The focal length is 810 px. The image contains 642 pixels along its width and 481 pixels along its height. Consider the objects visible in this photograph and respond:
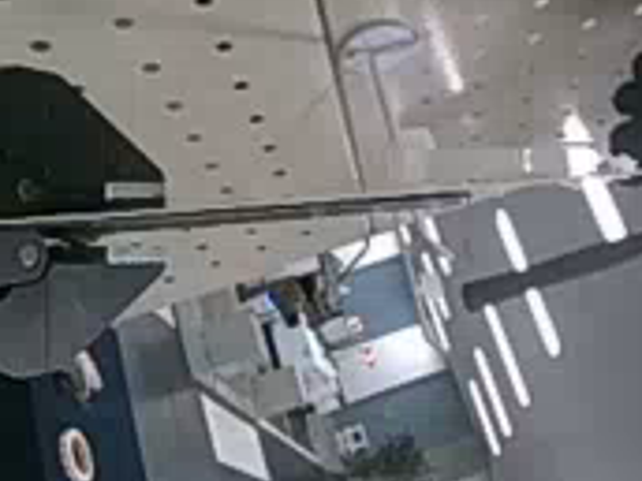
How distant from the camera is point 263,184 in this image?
1.469 feet

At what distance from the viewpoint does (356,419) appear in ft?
26.513

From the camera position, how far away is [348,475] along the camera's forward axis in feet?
26.402

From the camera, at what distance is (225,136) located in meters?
0.393

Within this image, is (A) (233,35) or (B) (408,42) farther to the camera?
(B) (408,42)

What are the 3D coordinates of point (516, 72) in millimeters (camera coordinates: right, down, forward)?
(102, -88, 410)

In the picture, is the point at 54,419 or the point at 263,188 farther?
the point at 54,419

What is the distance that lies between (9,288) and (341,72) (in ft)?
0.850

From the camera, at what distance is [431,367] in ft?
26.143

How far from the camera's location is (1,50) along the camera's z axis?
0.307 metres

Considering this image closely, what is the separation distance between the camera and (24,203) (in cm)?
12.7

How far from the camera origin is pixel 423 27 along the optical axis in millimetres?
354

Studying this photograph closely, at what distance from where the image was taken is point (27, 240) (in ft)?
0.424

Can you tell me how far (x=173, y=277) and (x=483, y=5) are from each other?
0.268 metres

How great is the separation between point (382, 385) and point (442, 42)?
7850 millimetres

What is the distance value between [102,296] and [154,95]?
0.218 meters

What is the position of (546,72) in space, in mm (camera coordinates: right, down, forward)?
(120, -90, 418)

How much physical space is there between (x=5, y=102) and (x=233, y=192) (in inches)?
12.69

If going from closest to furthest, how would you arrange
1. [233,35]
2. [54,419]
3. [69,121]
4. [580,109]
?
1. [69,121]
2. [233,35]
3. [580,109]
4. [54,419]

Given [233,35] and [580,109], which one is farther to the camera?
[580,109]

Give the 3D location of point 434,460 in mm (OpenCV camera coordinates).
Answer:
(1119, 2149, 7852)

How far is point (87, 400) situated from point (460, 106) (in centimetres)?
170.4

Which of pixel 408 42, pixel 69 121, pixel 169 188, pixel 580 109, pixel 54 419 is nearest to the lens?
pixel 69 121
